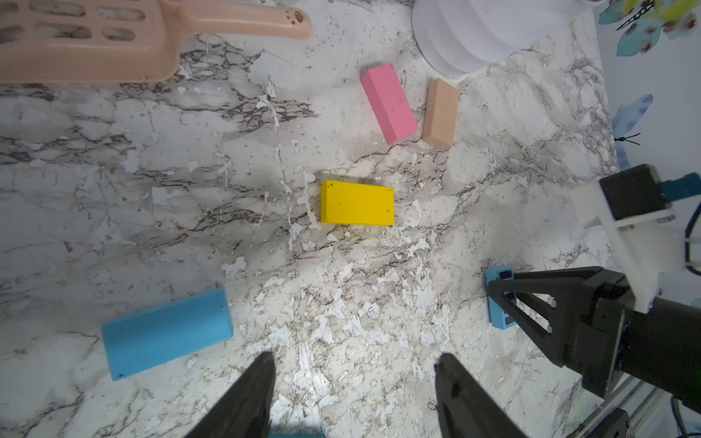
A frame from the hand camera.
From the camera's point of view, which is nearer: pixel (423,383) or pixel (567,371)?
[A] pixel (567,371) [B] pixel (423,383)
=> B
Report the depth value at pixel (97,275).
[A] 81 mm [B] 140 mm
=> B
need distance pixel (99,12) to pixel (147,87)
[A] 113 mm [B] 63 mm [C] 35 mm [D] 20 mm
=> C
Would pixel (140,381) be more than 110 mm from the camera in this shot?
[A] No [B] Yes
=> B
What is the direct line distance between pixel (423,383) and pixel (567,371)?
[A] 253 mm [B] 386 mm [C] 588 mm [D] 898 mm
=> A
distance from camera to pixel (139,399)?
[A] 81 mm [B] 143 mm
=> B
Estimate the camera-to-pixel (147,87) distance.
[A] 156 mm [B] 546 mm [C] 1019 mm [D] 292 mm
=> A
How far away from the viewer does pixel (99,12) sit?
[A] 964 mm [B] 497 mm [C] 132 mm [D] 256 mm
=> C
